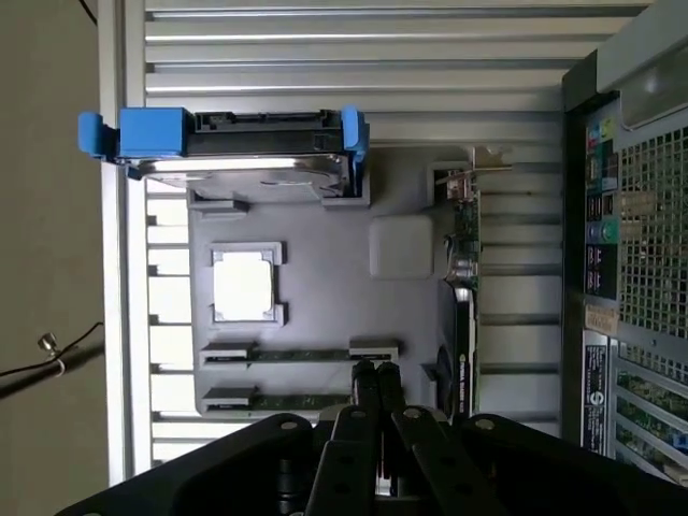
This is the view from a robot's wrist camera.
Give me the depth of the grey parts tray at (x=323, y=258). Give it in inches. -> 12.7 inches
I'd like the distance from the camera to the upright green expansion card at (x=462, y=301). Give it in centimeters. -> 25.1 centimeters
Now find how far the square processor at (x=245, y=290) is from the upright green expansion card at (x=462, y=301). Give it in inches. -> 6.1 inches
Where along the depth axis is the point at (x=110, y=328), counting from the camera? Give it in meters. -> 0.339 meters
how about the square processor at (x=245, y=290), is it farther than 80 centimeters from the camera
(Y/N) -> N
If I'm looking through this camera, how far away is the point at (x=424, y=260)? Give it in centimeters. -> 18.5 centimeters
